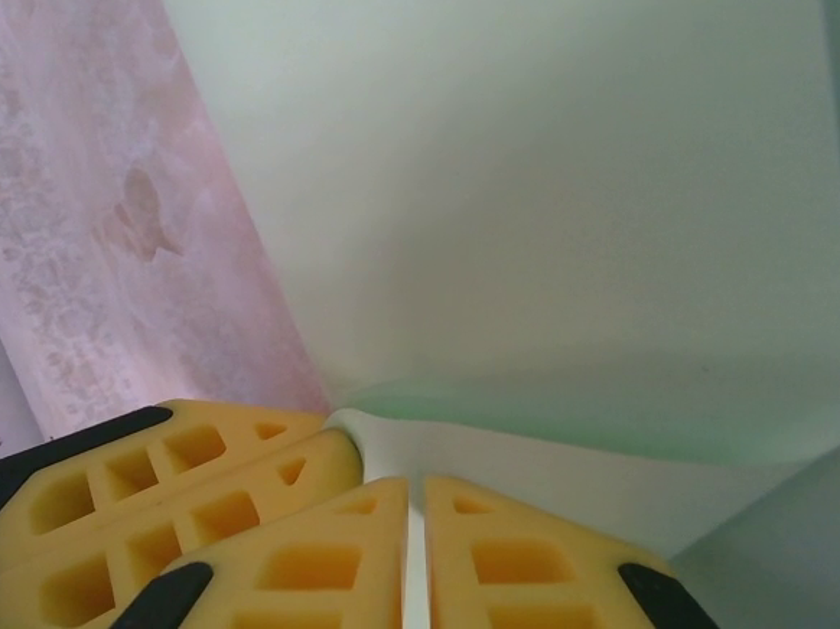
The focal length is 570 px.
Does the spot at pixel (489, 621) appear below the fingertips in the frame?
Yes.
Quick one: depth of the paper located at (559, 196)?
Roughly 6.6 centimeters.
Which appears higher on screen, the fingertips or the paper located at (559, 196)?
The paper located at (559, 196) is higher in the image.
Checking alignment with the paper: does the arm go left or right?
Right!
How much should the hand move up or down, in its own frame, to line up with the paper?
You need 5.3 centimeters up.
